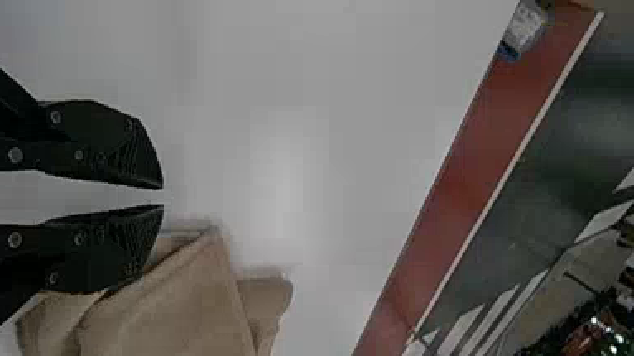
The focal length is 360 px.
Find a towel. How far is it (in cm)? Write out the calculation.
Location: (169, 335)
Edges: (27, 313), (282, 313)
Span in pixels = 282 - 27 = 255 px
Real span ≈ 25.2 cm
Depth = focal length · real span / span in pixels = 360 · 25.2 / 255 = 35.6 cm
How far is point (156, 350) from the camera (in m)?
0.37
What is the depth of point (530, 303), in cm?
585.7
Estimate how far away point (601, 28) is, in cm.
226.0
